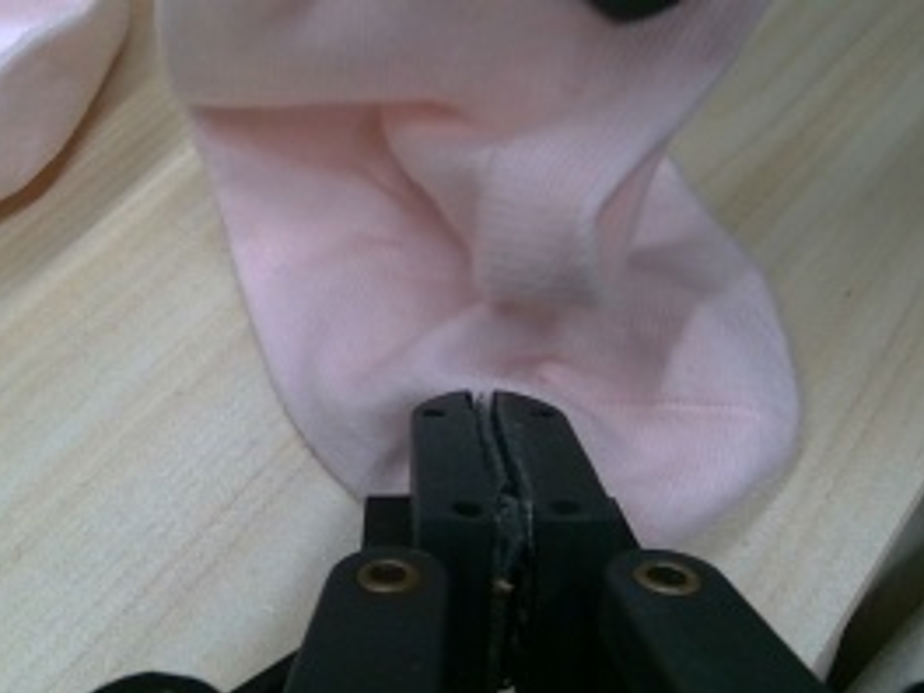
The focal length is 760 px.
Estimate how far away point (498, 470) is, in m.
0.088
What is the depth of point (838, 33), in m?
0.156
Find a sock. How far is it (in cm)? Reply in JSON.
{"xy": [470, 211], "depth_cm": 9.1}
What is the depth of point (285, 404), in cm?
12.4
